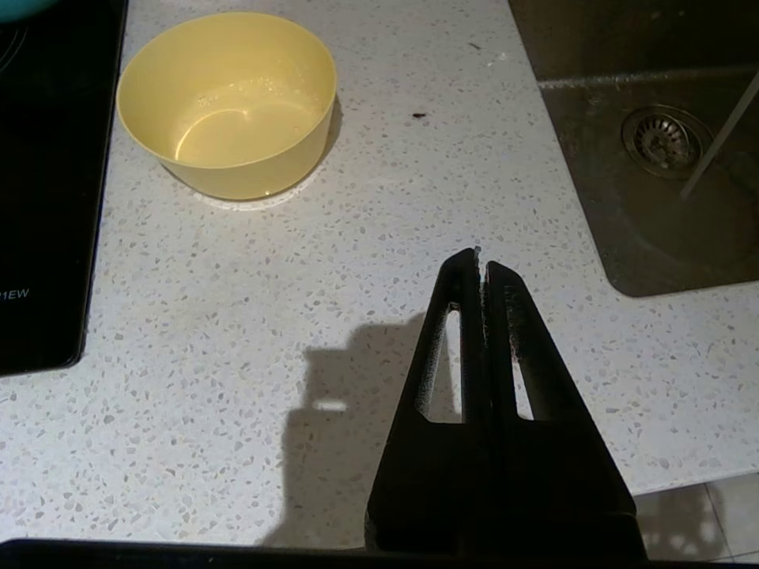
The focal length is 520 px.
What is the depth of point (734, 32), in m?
0.635
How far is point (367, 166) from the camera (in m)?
0.334
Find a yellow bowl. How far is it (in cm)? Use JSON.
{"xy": [228, 102], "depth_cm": 34.8}
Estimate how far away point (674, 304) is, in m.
0.304
